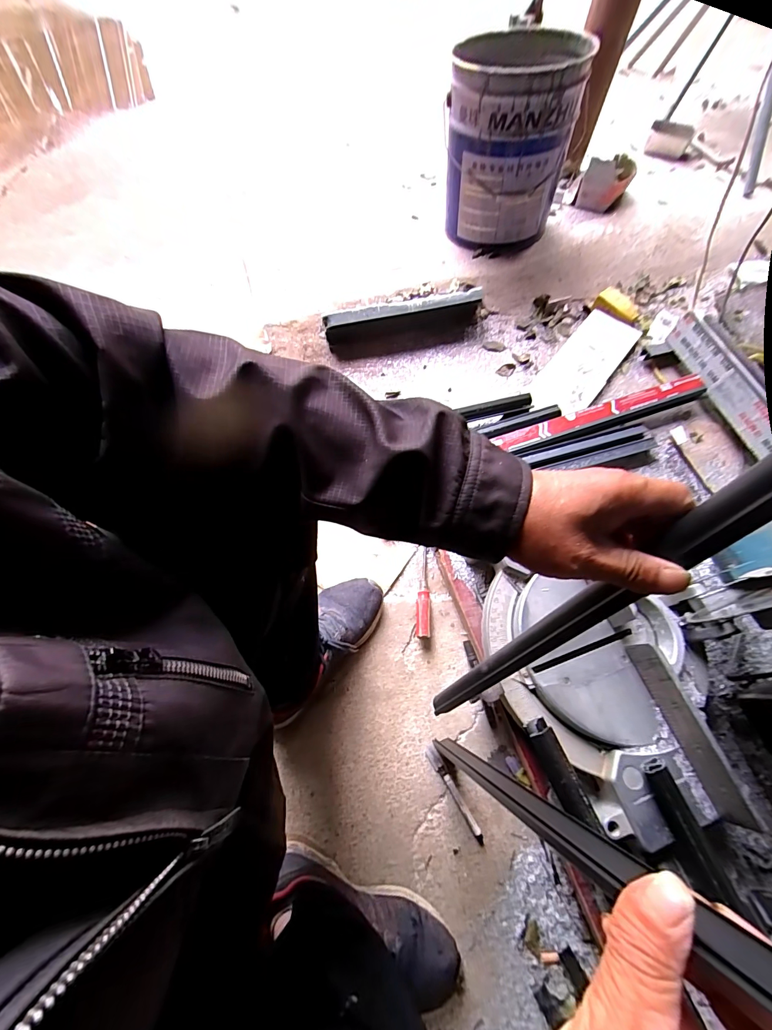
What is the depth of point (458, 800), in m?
0.588
